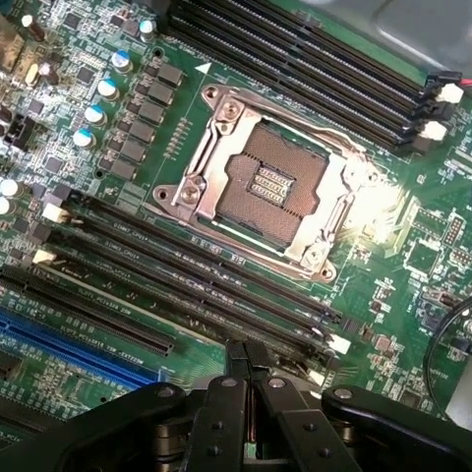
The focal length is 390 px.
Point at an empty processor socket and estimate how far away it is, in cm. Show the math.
Location: (261, 192)
Edge pixels: (196, 148), (345, 219)
Apparent size = √((345 - 196)² + (219 - 148)²) = 165 px
Physical size ≈ 8.4 cm
Depth = focal length × physical size / apparent size = 390 × 8.4 / 165 = 19.9 cm
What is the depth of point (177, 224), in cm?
19.5
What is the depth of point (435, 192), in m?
0.206
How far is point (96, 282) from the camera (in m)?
0.188
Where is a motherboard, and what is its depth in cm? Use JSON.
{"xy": [393, 257], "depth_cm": 20.6}
